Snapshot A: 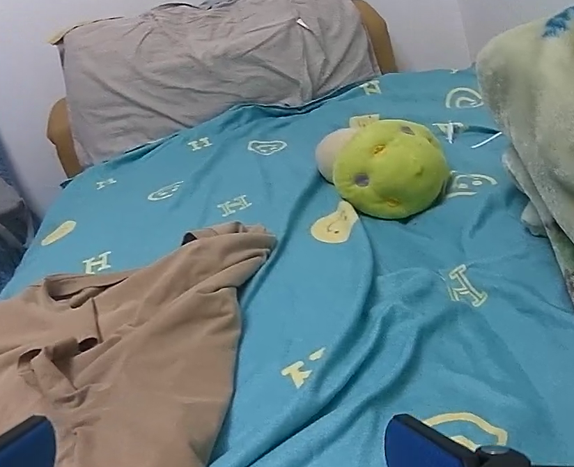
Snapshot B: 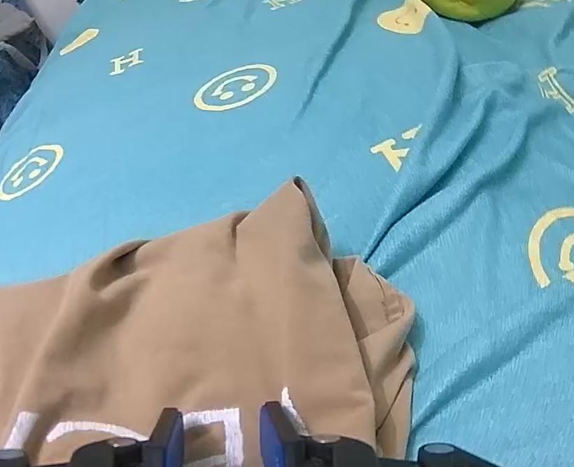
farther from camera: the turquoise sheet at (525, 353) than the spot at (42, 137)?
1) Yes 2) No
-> 2) No
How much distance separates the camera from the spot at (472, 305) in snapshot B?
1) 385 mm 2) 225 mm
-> 2) 225 mm
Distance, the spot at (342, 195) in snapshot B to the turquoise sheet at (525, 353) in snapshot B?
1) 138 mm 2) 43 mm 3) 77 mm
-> 1) 138 mm
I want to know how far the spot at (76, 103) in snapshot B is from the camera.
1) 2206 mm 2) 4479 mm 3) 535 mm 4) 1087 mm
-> 3) 535 mm
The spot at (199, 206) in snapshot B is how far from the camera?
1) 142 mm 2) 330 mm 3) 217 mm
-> 2) 330 mm
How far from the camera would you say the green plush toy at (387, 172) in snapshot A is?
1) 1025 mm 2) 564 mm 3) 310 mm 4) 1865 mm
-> 2) 564 mm
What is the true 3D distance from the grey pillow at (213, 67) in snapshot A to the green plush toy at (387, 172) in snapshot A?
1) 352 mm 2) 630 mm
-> 2) 630 mm
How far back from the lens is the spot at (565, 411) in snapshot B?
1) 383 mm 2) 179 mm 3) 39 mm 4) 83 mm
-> 2) 179 mm
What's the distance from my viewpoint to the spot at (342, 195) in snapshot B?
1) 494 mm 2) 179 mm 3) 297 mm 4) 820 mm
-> 3) 297 mm
